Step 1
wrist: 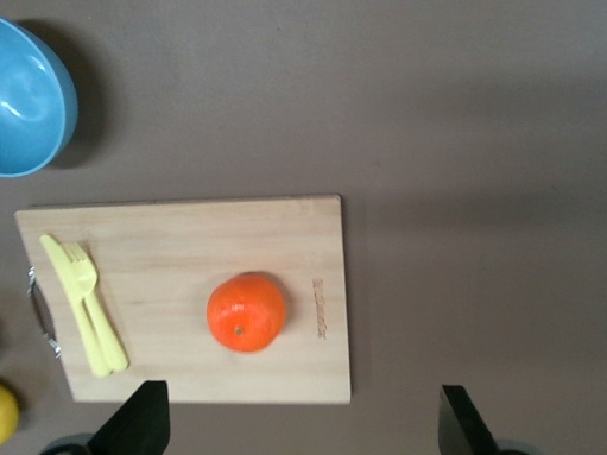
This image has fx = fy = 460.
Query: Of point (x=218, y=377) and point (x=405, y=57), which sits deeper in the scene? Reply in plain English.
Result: point (x=218, y=377)
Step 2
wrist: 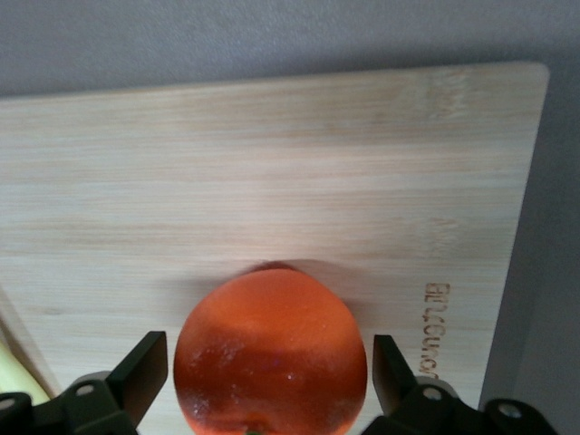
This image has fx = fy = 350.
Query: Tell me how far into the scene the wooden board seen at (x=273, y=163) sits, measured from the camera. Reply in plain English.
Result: 5.5 inches.
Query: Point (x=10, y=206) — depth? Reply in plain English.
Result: 6.4 inches, roughly.
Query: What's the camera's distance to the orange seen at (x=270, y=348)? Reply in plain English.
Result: It's 4.6 inches away.
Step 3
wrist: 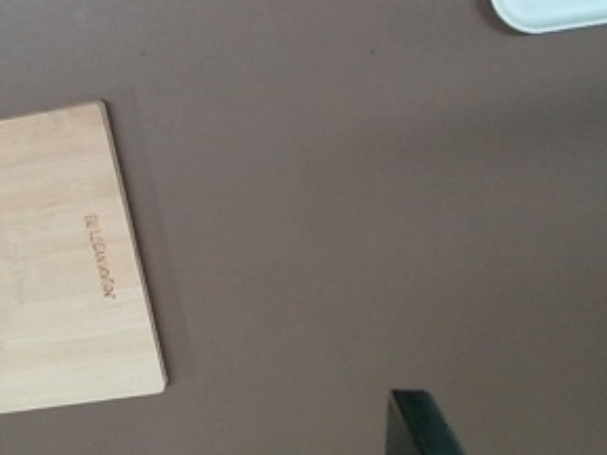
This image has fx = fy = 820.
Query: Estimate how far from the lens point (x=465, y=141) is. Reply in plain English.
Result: Its depth is about 24.2 inches.
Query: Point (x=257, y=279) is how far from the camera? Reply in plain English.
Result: Around 25.5 inches.
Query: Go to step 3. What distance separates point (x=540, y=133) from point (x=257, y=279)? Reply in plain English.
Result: The distance is about 9.4 inches.
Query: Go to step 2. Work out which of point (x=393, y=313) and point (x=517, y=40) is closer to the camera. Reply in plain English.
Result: Point (x=517, y=40) is nearer.
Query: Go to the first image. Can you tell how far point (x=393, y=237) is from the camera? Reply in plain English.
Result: That's 18.0 inches.
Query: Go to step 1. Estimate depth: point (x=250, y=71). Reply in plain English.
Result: Roughly 16.6 inches.
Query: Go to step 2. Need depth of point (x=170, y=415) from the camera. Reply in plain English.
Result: It's 8.4 inches away.
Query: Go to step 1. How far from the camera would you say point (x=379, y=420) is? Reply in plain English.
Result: Point (x=379, y=420) sits about 21.0 inches away.
